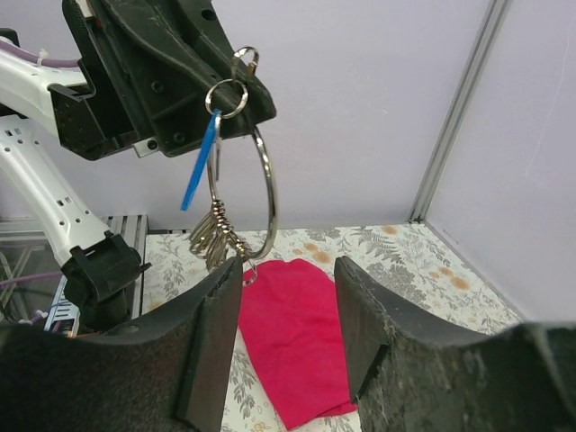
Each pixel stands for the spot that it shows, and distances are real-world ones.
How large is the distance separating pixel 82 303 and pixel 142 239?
0.911 feet

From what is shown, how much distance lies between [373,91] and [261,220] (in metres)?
0.403

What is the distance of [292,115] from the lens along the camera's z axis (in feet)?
2.495

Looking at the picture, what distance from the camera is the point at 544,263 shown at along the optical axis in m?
0.675

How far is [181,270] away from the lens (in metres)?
0.663

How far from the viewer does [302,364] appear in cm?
51.2

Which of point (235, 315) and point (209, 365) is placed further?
point (235, 315)

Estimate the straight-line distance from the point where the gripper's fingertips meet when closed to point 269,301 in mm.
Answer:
463

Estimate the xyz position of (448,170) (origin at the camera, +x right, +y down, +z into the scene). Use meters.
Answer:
(0.406, -0.128, 0.905)

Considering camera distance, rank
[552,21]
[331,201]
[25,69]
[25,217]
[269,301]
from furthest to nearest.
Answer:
[331,201], [25,217], [552,21], [269,301], [25,69]

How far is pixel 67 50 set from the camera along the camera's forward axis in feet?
1.958

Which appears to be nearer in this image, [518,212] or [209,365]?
[209,365]

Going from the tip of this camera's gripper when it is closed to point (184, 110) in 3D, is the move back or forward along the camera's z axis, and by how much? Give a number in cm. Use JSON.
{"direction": "forward", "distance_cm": 4.3}

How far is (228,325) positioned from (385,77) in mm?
774

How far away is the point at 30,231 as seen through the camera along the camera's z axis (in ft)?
2.249

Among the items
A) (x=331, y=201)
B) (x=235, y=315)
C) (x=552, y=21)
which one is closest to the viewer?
(x=235, y=315)

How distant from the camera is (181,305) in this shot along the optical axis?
0.301 feet

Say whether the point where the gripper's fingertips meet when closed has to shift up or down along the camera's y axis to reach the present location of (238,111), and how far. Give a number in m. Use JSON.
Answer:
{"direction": "up", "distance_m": 0.065}

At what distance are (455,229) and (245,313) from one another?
601mm

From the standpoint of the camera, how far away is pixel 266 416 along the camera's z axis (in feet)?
1.490

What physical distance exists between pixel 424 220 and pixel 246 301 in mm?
630

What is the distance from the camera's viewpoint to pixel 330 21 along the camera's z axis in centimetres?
67.6

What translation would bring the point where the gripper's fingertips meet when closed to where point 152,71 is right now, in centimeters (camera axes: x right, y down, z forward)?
(-7.6, -10.0, 4.3)

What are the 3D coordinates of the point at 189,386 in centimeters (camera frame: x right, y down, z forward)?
(-2.1, 3.5, 7.3)

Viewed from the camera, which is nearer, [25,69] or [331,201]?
[25,69]

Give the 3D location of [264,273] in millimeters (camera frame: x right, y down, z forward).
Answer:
(-49, 96, 642)

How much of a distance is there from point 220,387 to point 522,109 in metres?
0.822
